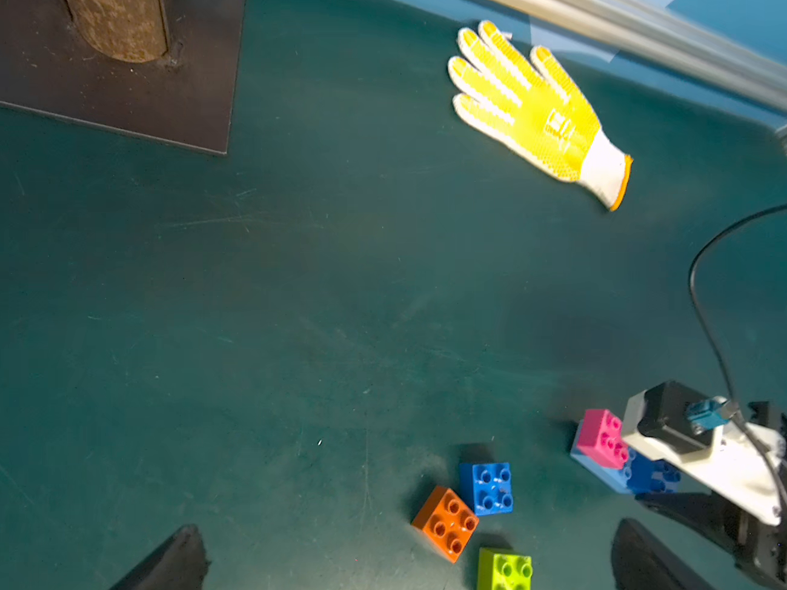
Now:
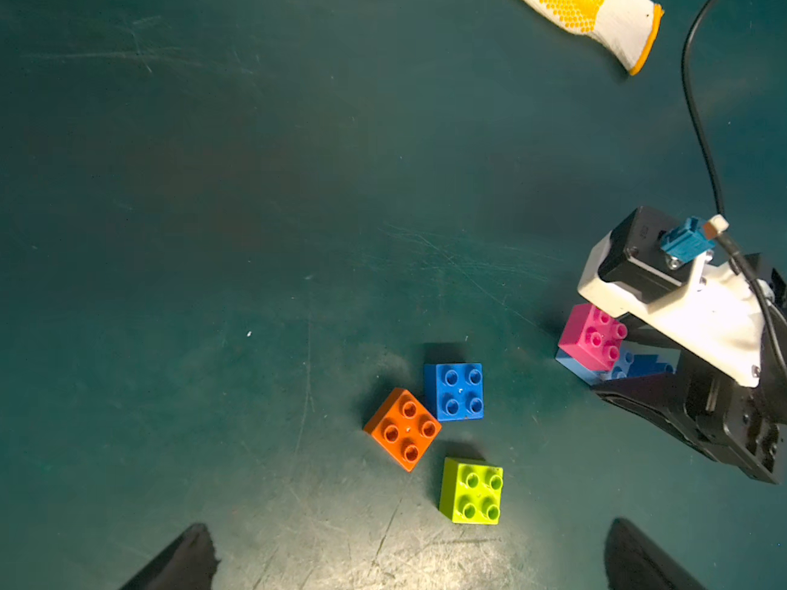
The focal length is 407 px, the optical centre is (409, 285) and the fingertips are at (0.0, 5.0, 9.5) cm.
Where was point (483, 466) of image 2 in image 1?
[513, 555]
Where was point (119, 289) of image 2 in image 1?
[219, 409]
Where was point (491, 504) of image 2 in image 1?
out of view
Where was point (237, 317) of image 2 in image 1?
[310, 428]
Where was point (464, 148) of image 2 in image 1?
[485, 278]
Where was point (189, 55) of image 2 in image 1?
[276, 217]
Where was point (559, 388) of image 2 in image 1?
[571, 480]
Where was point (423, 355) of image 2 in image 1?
[458, 454]
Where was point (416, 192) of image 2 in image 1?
[448, 316]
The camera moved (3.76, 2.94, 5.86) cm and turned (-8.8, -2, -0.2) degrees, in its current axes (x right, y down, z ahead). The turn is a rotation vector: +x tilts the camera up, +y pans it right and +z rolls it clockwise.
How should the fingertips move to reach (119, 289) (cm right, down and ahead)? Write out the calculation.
Match in image 1: (219, 409)
Lens distortion: small
With the camera's turn undone = (219, 409) rotated by (8.8, 2, 0.2) degrees = (242, 341)
Disparity in x = 242 - 119 = 123 px
Pixels from centre = 242 - 409 = -167 px
Depth = (focal length * move right - pixels from centre * move ahead) / disparity = (407 * 3.76 - (-167) * 5.86) / 123 = (1530.32 - (-978.62)) / 123 = 2508.94 / 123 = 20.4 cm
Right of the camera = (x - centre x) * depth / focal length = (119 - 409) * 20.4 / 407 = -14.5 cm
Down from the camera = (y - centre y) * depth / focal length = (289 - 285) * 20.4 / 407 = 0.2 cm
From the fingertips = (right, down, depth) - fingertips = (-14.5, 0.2, 20.4) - (0.0, 5.0, 9.5) = (-14.5, -4.8, 10.9) cm
Between the fingers? no
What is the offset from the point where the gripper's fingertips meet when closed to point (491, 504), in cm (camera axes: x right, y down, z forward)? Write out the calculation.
Match in image 1: out of view, so can't triangulate
Depth by eye: about 24.0 cm
Right of the camera: about 4.8 cm
Down from the camera: about 12.0 cm
From the fingertips = (right, down, depth) - fingertips = (4.8, 12.0, 24.0) - (0.0, 5.0, 9.5) = (4.8, 7.0, 14.5) cm
Between the fingers? no
